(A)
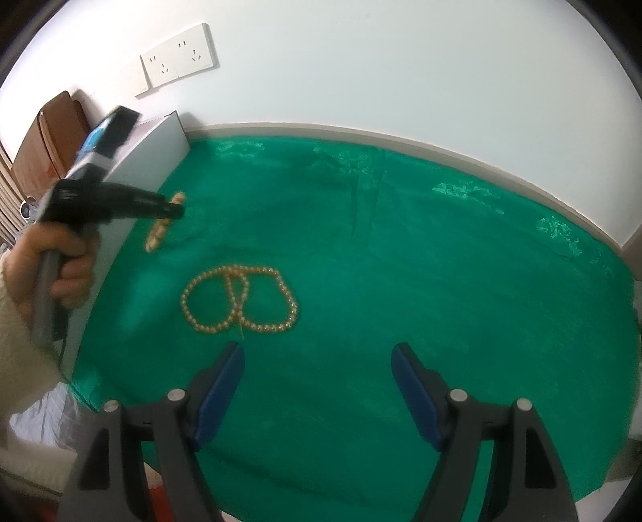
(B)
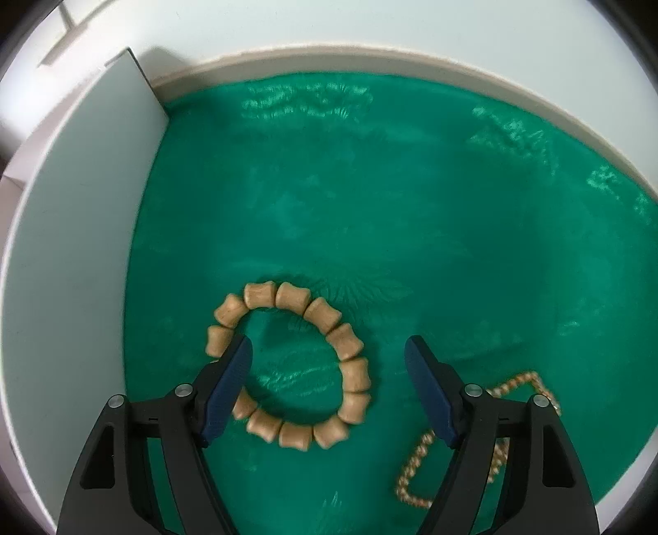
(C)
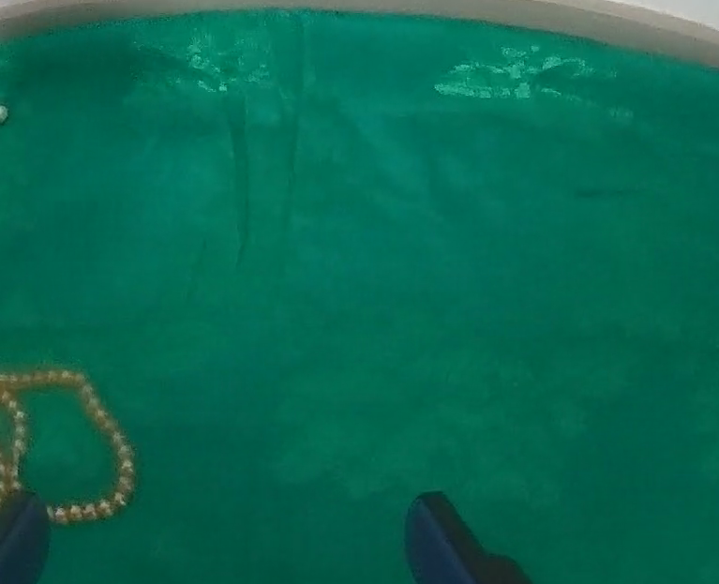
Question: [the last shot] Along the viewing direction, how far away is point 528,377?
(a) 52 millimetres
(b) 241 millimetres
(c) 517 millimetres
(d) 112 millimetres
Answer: (b)

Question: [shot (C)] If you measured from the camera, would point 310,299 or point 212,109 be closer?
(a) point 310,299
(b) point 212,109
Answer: (a)

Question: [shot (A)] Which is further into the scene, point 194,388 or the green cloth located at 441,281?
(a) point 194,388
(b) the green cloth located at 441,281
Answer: (b)

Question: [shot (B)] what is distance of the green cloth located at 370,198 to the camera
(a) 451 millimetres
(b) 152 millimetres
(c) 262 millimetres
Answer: (b)

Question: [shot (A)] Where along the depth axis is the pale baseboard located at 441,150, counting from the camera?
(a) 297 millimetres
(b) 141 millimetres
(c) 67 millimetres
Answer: (a)

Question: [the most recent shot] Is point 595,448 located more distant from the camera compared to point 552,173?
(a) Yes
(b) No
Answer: (b)

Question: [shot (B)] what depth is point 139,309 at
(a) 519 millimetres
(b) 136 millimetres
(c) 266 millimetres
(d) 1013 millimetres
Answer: (b)

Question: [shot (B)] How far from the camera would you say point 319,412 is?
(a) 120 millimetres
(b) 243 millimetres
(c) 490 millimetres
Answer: (a)

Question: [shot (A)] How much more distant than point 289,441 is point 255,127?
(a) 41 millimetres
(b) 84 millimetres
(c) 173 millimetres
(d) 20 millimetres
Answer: (c)

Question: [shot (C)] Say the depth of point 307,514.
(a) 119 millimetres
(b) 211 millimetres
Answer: (b)

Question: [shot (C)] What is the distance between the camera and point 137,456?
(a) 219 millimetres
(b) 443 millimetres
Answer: (a)

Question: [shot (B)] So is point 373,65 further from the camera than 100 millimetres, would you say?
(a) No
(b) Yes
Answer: (b)

